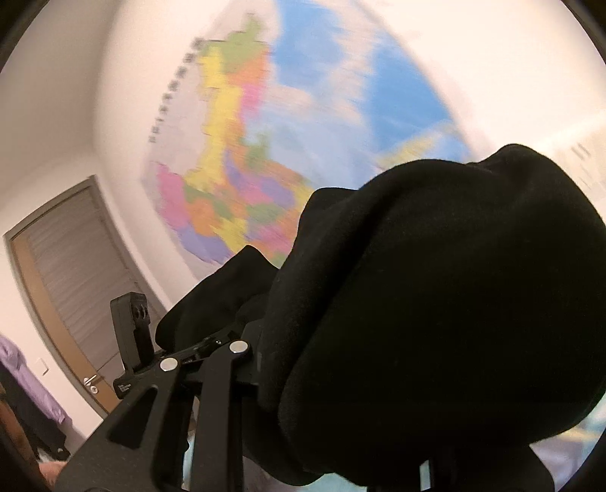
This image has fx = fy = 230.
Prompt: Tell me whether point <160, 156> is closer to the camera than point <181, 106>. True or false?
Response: false

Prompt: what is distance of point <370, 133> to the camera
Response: roughly 29.1 centimeters

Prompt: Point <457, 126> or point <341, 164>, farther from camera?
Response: point <341, 164>

